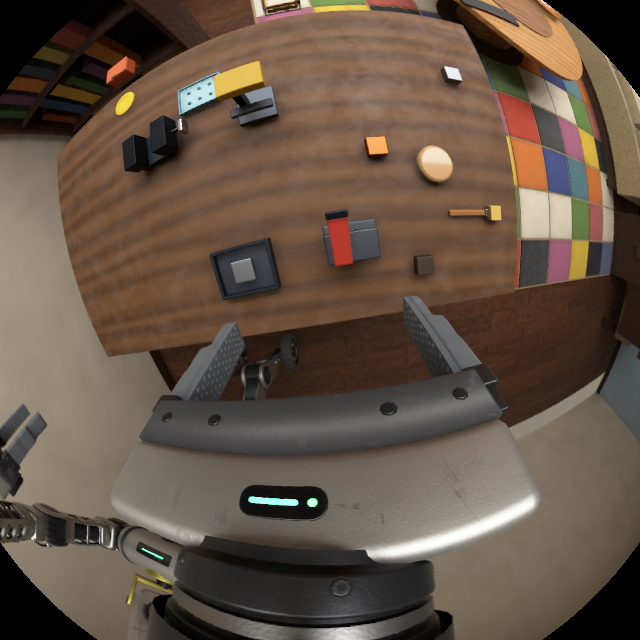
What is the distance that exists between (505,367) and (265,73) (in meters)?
2.130

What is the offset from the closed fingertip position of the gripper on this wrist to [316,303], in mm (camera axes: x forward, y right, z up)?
(230, -5, 29)

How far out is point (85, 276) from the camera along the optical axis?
1.179 ft

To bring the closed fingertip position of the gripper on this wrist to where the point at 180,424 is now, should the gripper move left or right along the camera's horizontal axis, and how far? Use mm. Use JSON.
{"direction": "left", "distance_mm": 44}

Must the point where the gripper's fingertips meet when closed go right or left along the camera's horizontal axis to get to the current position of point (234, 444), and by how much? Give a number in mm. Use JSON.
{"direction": "left", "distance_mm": 22}

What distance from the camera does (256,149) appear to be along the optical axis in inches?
11.00

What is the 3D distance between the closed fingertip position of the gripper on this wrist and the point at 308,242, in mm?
224

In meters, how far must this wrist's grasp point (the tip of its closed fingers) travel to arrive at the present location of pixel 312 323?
0.246

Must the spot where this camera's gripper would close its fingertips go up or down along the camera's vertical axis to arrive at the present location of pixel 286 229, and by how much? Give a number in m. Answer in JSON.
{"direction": "up", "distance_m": 0.138}

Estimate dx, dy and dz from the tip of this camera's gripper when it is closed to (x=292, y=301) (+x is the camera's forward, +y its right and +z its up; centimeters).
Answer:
(22.9, -4.4, 3.2)

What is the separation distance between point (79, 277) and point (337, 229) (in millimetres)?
631

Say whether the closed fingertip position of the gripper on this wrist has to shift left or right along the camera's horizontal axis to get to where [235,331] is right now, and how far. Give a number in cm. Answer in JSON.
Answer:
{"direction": "left", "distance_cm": 5.6}

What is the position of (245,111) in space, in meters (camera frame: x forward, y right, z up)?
(0.214, -0.099, 0.278)

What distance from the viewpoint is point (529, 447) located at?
68.58 inches

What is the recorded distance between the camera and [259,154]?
28.3 centimetres

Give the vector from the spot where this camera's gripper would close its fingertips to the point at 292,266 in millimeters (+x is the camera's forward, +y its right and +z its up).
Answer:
(205, -42, 85)

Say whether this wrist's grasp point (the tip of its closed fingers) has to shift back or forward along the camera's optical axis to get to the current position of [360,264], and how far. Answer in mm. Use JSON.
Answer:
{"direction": "forward", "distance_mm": 201}

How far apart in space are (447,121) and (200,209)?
43.1 centimetres

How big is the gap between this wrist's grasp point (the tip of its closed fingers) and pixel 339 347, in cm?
123.3

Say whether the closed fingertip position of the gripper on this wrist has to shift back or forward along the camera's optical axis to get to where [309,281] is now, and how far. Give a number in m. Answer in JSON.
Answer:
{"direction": "forward", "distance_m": 0.215}
